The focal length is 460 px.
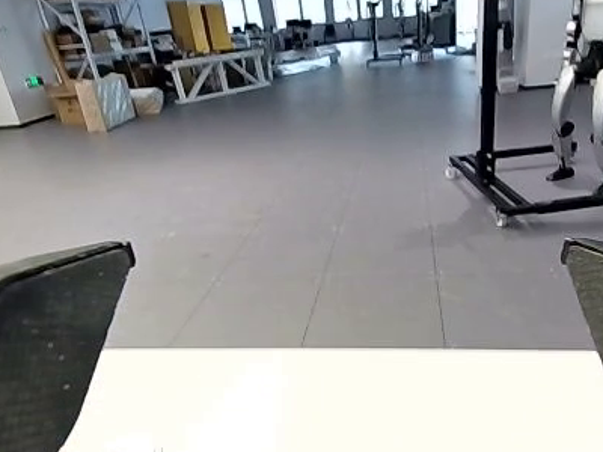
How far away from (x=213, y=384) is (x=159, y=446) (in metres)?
0.070

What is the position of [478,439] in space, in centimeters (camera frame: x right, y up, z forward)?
(13.3, -16.0, 33.4)

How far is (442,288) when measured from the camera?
1850mm

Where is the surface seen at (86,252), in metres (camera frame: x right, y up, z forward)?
(-0.039, -0.005, 0.088)

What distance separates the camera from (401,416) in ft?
1.197

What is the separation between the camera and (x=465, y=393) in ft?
1.233

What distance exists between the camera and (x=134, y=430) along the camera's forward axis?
1.304ft

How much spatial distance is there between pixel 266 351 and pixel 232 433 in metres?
0.100

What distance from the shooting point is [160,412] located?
0.411m

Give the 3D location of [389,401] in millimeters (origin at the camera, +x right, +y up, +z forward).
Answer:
(75, -148, 380)

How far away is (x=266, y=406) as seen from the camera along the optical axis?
1.309ft

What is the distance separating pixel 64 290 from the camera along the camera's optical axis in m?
0.080

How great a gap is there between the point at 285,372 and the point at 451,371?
153 millimetres

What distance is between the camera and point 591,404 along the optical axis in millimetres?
344

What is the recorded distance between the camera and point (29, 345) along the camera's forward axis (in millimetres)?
72

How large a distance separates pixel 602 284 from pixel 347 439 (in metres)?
0.316
